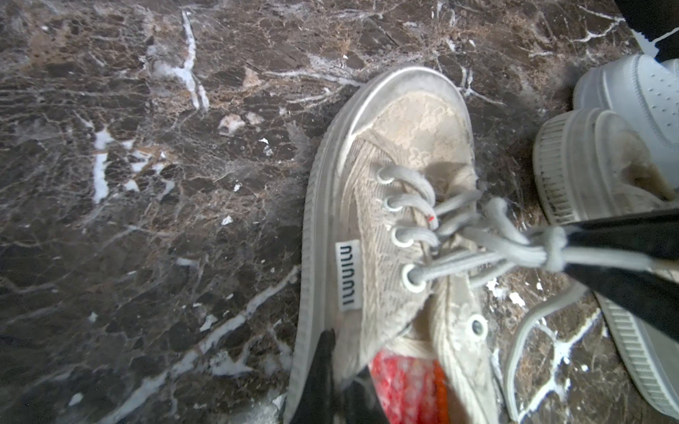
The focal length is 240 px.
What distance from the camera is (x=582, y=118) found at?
19.5 centimetres

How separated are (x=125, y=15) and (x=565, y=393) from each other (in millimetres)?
393

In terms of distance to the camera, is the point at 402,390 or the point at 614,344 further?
the point at 614,344

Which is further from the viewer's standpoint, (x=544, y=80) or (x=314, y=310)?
(x=544, y=80)

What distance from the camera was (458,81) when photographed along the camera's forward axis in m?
0.228

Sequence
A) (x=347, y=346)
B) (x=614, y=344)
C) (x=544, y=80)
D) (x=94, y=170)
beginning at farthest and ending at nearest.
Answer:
(x=544, y=80)
(x=614, y=344)
(x=94, y=170)
(x=347, y=346)

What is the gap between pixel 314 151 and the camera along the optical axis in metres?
0.166

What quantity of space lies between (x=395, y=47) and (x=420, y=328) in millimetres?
217

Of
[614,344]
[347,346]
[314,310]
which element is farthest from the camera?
[614,344]

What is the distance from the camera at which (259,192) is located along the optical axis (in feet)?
0.487

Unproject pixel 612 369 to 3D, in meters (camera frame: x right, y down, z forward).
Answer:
(0.231, 0.128, 0.197)

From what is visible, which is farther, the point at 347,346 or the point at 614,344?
the point at 614,344

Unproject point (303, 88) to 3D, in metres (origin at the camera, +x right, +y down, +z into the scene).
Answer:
(-0.022, -0.080, 0.176)

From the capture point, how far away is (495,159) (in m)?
0.217

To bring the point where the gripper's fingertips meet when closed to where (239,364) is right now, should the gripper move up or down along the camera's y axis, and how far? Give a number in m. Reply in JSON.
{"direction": "down", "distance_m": 0.027}

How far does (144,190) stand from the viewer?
0.429 feet

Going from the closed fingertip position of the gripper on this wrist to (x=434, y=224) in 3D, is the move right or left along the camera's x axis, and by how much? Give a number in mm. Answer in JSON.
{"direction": "right", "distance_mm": 42}

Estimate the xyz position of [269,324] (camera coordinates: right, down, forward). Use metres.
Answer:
(-0.036, 0.062, 0.133)

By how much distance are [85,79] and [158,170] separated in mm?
64

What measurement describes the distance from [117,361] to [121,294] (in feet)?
0.092

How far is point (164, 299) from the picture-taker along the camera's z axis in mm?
122

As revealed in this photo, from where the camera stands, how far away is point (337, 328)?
0.264 ft

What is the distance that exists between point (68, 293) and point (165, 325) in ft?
0.146

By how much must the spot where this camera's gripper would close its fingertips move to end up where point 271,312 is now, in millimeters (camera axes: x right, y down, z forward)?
(-35, 6, 39)

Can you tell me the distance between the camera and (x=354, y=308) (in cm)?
7.9

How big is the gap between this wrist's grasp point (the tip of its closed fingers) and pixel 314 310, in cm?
1.3

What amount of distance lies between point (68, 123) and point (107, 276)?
0.265ft
